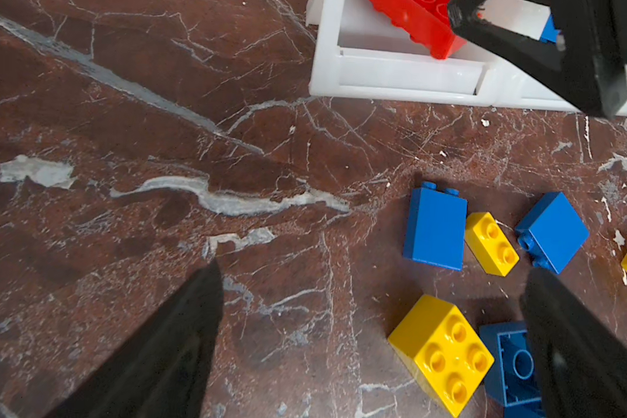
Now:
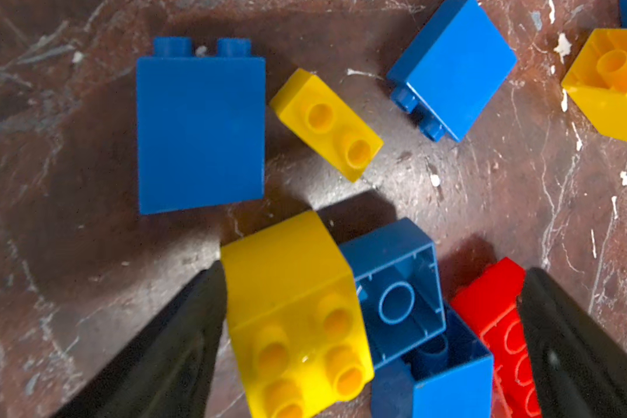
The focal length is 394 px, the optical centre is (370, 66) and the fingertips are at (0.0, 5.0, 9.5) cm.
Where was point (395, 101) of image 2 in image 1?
[522, 242]
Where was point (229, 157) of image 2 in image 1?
[449, 240]
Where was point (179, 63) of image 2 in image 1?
[436, 193]
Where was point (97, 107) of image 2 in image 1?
[390, 209]
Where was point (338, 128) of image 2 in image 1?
[500, 242]
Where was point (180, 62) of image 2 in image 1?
[436, 192]
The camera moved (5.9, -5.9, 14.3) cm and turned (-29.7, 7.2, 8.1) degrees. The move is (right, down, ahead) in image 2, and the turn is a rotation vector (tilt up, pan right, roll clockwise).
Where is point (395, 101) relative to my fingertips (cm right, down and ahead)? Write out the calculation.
Same point in image 1: (522, 242)
Lens distortion: small, but non-square pixels can throw off triangulation
Depth ≈ 13.9 cm
Right of the camera = (x - centre x) * depth / focal length = (395 - 370) * 13.9 / 394 = 0.9 cm
Down from the camera = (y - centre y) * depth / focal length = (101 - 66) * 13.9 / 394 = 1.2 cm
From the fingertips = (right, down, depth) - fingertips = (0.9, 1.2, 13.9) - (0.0, 5.0, 9.5) = (0.9, -3.8, 4.4) cm
Is that point where the fingertips would close? no
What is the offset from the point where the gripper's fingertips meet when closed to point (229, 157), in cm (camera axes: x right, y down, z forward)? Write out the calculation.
Same point in image 1: (449, 240)
Lens distortion: small
Corrected for the turn = (449, 240) rotated by (29.7, -7.2, -8.1) degrees = (401, 17)
Disparity in x = 401 - 229 = 172 px
Pixels from centre = 401 - 370 = 31 px
Depth = (focal length * move right - pixels from centre * move ahead) / disparity = (394 * 5.9 - 31 * 14.3) / 172 = (2324.6 - 443.3) / 172 = 1881.3 / 172 = 10.9 cm
Right of the camera = (x - centre x) * depth / focal length = (229 - 370) * 10.9 / 394 = -3.9 cm
Down from the camera = (y - centre y) * depth / focal length = (157 - 66) * 10.9 / 394 = 2.5 cm
From the fingertips = (right, down, depth) - fingertips = (-3.9, 2.5, 10.9) - (0.0, 5.0, 9.5) = (-3.9, -2.5, 1.4) cm
Is that point where the fingertips would close? no
